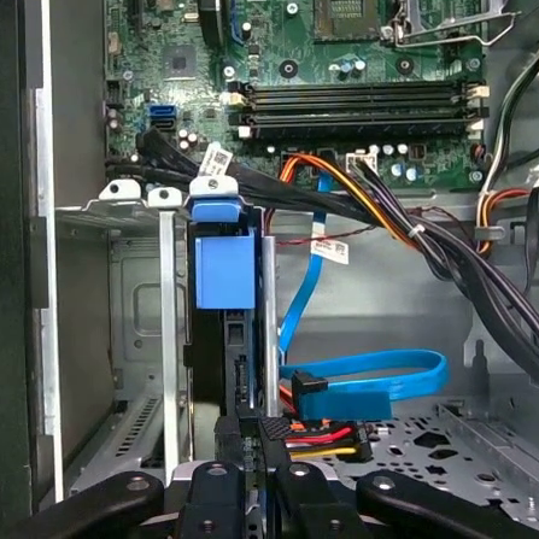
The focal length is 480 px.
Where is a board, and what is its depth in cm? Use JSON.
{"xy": [162, 63], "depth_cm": 31.4}
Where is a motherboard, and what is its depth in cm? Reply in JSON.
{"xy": [268, 59], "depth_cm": 31.2}
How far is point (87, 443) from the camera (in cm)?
24.4
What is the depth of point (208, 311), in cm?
17.8
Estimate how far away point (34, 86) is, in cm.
16.5
